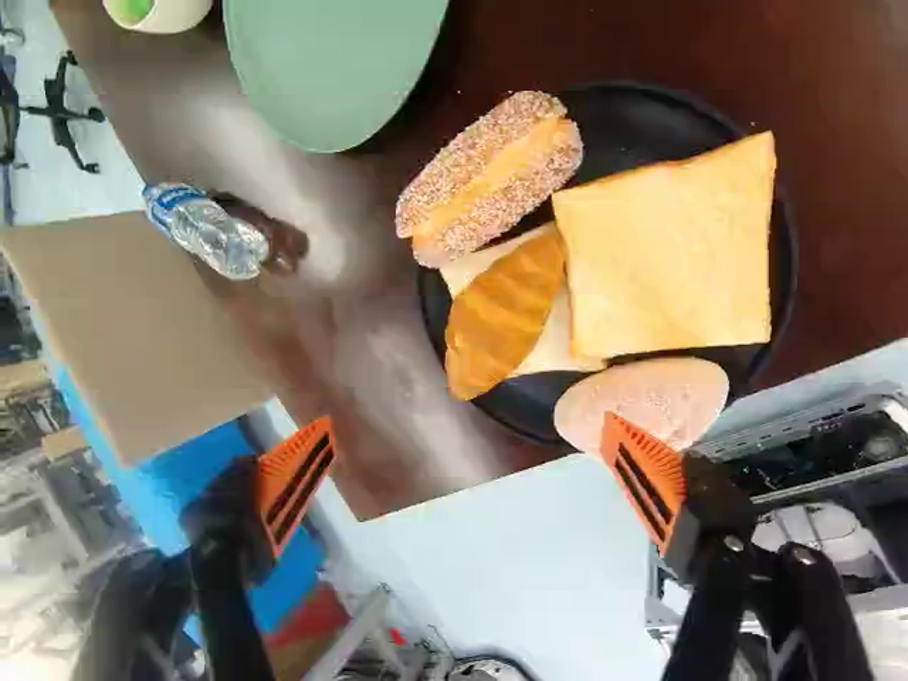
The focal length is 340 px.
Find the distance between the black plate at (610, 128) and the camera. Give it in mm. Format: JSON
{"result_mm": 208}
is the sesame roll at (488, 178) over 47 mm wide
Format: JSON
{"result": true}
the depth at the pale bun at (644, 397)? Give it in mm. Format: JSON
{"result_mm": 197}
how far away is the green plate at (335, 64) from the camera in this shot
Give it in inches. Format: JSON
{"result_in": 11.1}
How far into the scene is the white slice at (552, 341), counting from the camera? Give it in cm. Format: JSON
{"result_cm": 25.0}
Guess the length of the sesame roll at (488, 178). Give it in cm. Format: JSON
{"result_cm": 11.9}
